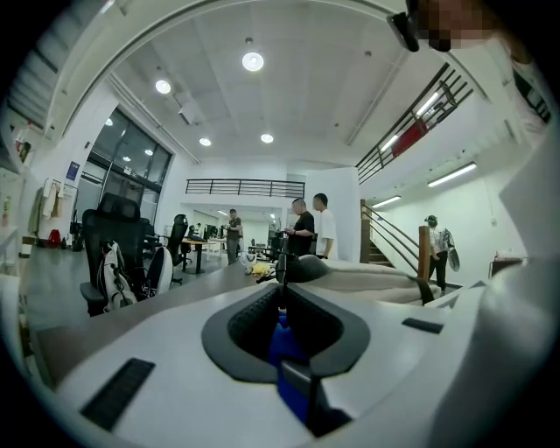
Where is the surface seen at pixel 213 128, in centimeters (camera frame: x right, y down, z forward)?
(-311.9, -424.9, 503.8)

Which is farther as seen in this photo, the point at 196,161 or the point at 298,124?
the point at 196,161

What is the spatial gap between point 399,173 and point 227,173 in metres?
6.78

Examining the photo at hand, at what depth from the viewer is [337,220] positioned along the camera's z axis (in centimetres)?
200.0

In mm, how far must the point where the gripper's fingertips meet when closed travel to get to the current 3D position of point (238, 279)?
586

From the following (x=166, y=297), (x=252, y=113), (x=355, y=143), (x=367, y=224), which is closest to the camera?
(x=166, y=297)

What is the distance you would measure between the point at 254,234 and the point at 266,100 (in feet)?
22.57

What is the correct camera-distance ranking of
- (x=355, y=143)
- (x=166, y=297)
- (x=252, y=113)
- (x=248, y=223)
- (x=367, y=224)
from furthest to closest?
(x=248, y=223) → (x=355, y=143) → (x=252, y=113) → (x=367, y=224) → (x=166, y=297)

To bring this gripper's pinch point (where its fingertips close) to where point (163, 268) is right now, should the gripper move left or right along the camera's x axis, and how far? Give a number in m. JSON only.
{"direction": "left", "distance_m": 0.671}

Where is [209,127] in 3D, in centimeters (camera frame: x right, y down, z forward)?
(-326.7, -427.1, 495.7)

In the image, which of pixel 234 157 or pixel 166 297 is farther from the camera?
pixel 234 157

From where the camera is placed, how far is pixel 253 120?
4891mm

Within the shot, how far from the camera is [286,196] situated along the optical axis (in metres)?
6.08

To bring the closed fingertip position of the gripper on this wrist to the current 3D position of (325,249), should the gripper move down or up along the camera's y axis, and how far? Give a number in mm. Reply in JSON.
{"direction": "down", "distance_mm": 287}

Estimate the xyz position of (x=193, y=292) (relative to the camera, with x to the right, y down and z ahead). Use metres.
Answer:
(-0.300, 0.256, 0.376)

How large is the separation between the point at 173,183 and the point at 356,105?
341.10 inches

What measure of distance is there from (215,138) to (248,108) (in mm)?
2427

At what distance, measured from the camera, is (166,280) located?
585mm

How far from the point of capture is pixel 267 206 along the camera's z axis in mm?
5888

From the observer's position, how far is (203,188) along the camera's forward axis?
6040mm

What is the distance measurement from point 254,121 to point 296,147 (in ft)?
8.07

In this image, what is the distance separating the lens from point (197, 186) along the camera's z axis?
19.845ft

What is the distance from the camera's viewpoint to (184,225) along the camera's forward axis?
6.177ft

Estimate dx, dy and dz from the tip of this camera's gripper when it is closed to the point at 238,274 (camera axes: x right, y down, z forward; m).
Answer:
(-0.240, 0.255, 0.577)

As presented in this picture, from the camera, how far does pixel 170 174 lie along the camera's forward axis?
16.007ft

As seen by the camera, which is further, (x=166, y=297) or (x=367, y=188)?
(x=367, y=188)

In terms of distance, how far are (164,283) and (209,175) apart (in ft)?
22.67
